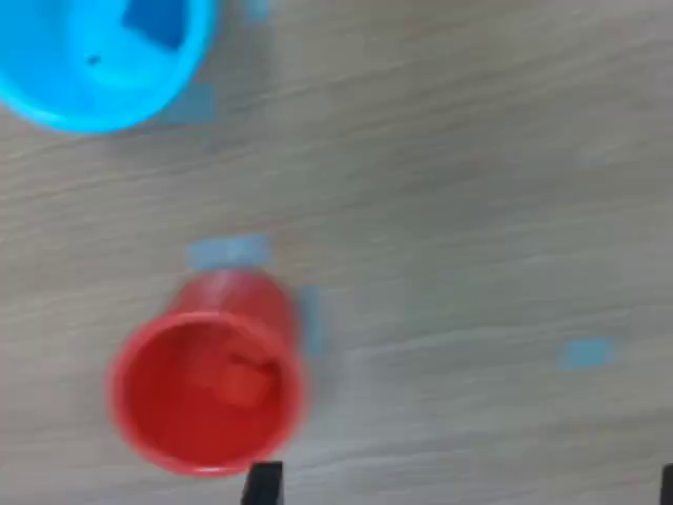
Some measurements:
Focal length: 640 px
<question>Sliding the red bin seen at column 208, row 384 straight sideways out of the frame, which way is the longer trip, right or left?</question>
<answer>right</answer>
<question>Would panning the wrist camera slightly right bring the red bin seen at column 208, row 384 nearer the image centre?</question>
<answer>no</answer>
